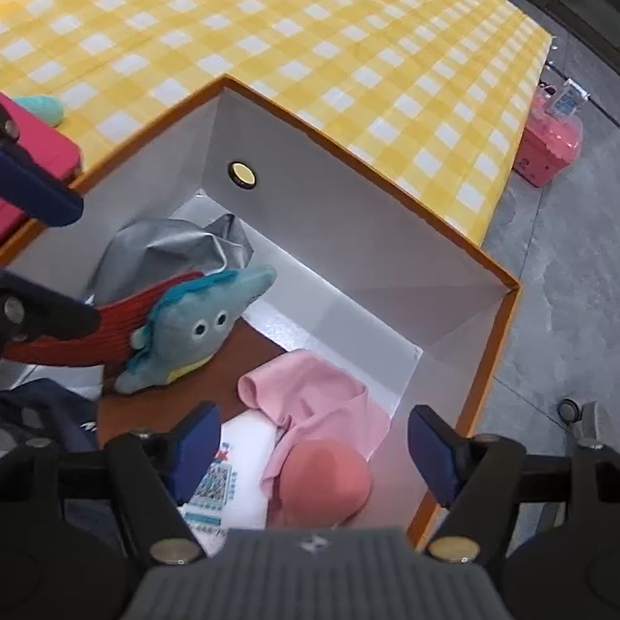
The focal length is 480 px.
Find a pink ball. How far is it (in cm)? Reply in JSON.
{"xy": [326, 479], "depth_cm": 23.6}
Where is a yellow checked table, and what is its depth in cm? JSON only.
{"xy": [292, 20], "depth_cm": 48.6}
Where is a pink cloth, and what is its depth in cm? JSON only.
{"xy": [316, 400], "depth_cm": 28.0}
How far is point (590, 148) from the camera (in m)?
1.464
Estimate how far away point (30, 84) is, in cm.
33.5
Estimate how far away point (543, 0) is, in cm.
200.2
